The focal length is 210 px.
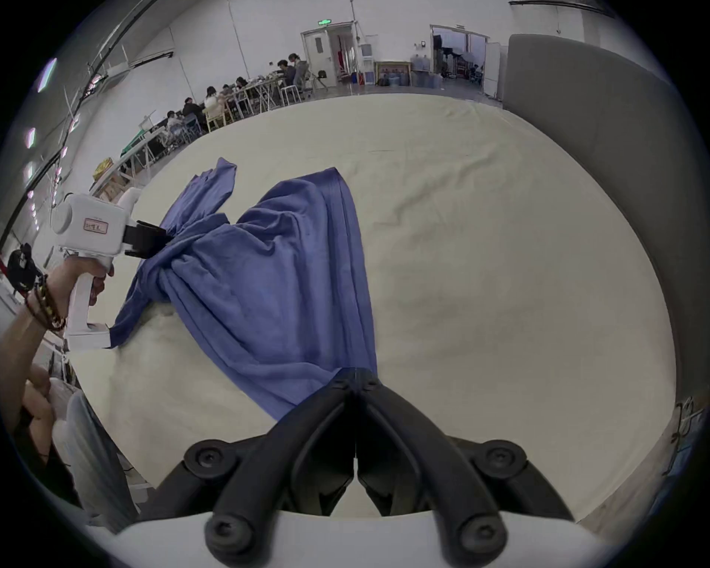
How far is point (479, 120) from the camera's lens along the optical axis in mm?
499

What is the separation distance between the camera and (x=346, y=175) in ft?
1.053

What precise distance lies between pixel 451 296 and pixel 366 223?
0.438 feet

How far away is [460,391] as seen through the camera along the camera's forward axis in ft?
0.485

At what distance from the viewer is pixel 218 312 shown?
208 mm

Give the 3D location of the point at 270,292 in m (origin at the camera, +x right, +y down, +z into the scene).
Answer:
(-0.090, 0.010, 0.214)

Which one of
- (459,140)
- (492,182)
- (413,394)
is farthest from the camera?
(459,140)

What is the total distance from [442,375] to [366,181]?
0.283 m

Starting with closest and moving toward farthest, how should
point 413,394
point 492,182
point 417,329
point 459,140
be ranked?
1. point 413,394
2. point 417,329
3. point 492,182
4. point 459,140

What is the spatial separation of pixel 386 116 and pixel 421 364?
67.1 cm

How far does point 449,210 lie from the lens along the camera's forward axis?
0.834 feet

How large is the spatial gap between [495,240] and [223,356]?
0.337 metres

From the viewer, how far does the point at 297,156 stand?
39.3cm

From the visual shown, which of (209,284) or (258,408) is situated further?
(209,284)

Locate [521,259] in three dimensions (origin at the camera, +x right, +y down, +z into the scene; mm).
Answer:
(203, -30, 204)

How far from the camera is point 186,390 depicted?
0.532 ft

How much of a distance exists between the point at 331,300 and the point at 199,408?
0.183 m

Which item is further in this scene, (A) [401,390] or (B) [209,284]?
(B) [209,284]

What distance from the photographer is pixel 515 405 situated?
0.131 metres

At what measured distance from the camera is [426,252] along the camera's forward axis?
0.729ft

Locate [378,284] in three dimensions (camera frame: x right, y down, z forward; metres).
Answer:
(0.023, 0.000, 0.208)

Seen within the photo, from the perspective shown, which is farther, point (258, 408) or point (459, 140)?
point (459, 140)

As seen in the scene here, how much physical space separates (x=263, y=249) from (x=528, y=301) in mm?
304
